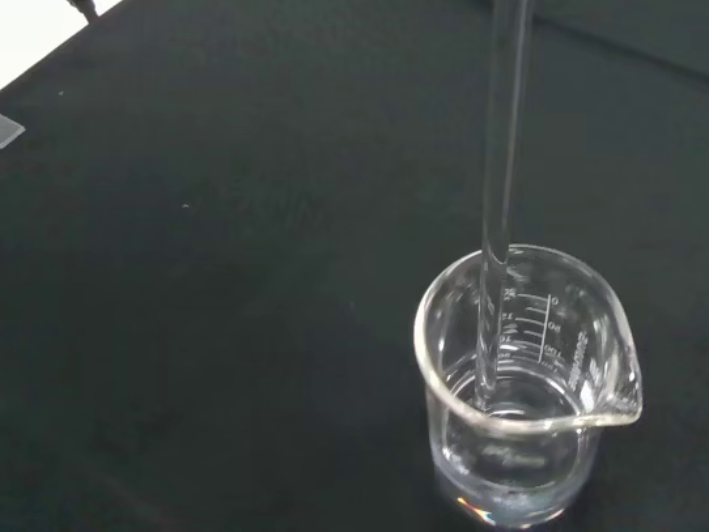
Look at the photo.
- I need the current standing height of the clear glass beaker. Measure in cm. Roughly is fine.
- 10 cm
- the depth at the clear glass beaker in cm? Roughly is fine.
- 31 cm
